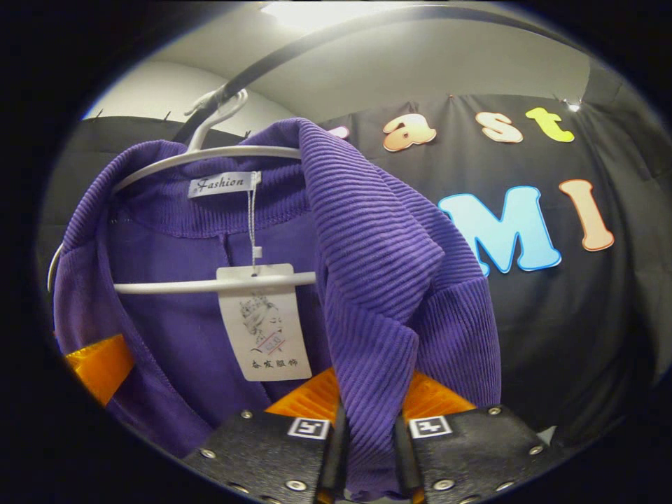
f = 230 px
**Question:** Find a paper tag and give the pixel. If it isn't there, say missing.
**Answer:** (262, 321)

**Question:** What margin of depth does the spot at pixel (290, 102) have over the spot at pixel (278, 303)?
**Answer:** Looks like 1.775 meters.

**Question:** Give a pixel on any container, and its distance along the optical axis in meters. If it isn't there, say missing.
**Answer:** missing

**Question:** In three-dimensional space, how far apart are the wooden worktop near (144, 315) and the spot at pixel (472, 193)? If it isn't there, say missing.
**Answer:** missing

